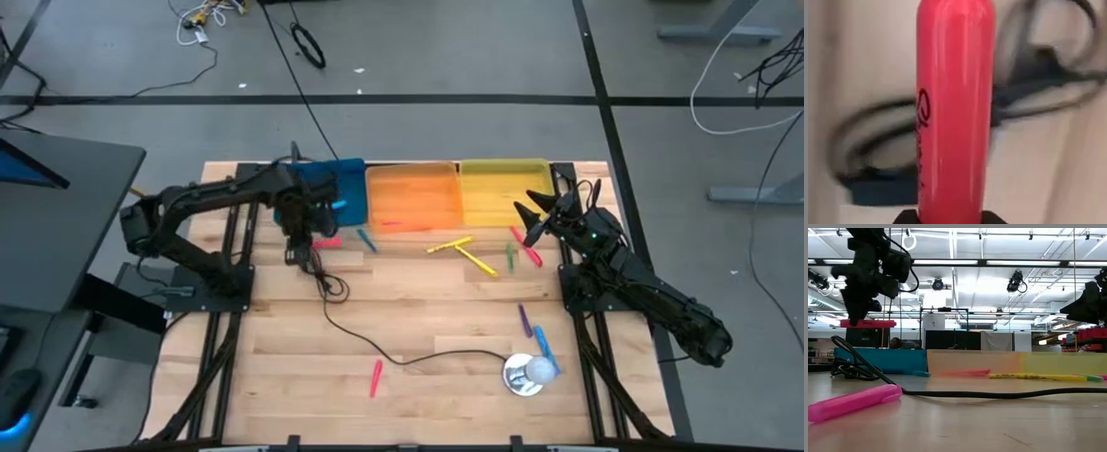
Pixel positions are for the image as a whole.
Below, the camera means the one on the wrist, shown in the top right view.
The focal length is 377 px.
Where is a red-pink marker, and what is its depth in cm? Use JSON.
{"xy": [949, 128], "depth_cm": 8.1}
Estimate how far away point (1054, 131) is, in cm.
22.8
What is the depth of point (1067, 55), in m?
0.211
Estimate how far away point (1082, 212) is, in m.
0.252
